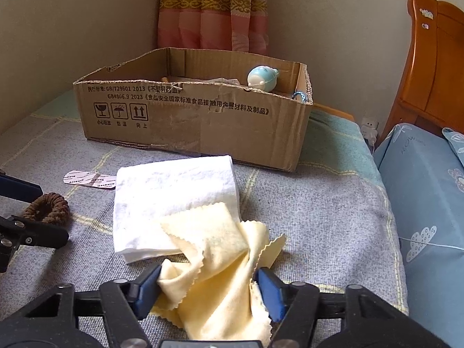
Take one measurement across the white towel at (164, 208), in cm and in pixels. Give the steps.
True size ≈ 9.6 cm
Edges: (113, 216), (238, 198)
Size in pixels = √((238 - 113)² + (216 - 198)²) = 126 px
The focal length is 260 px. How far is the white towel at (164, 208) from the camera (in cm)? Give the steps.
Depth = focal length · true size / size in pixels = 260 · 9.6 / 126 = 19.8 cm
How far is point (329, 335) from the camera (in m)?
0.132
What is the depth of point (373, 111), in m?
0.989
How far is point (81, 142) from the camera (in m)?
0.288
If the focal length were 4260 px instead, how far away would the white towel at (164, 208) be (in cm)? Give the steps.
Depth = focal length · true size / size in pixels = 4260 · 9.6 / 126 = 324.6 cm
